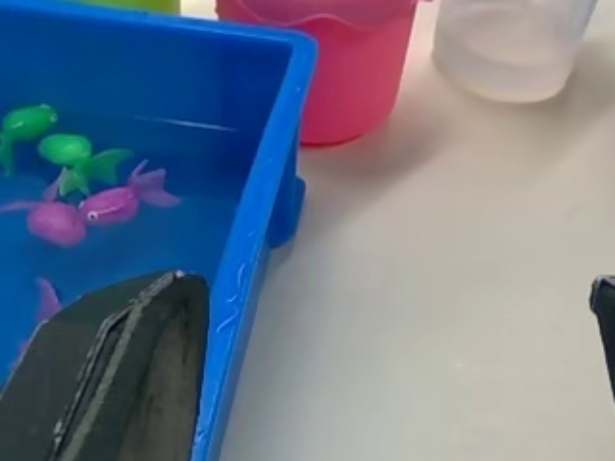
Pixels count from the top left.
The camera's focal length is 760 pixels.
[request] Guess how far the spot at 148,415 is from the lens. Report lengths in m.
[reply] Approx. 0.069 m.
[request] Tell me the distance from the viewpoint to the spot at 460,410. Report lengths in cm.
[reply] Approx. 28.8 cm.
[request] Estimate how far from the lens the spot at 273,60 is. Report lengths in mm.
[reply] Approx. 331 mm.
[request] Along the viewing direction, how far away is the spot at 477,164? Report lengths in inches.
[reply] Approx. 16.1 in.
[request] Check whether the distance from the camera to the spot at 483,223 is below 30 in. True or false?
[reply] True.
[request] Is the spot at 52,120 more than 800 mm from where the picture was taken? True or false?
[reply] False.
